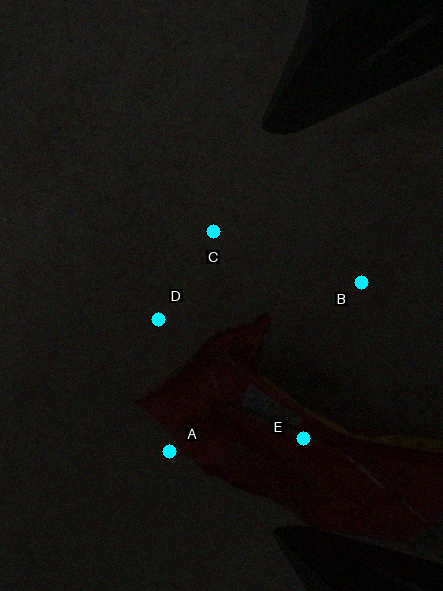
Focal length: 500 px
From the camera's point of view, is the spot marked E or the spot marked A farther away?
spot marked A
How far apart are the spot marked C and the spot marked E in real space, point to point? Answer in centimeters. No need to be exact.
8
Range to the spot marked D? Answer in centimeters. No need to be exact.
17
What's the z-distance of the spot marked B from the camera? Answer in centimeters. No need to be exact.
14
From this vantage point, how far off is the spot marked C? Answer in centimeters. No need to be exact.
17
